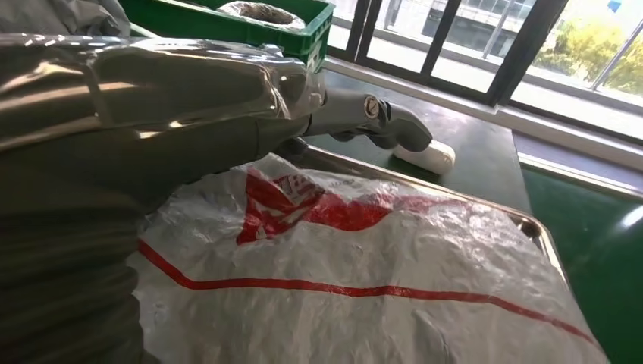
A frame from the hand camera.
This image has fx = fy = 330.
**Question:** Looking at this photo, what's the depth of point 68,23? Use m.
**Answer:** 0.239 meters.

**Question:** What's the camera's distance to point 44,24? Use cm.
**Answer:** 23.1 centimeters.

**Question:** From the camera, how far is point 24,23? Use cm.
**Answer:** 22.5 centimeters.

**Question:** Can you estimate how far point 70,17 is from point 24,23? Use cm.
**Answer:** 2.7 centimeters.

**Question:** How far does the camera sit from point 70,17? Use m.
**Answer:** 0.238 meters.

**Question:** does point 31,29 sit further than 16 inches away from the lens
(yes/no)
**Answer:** No.

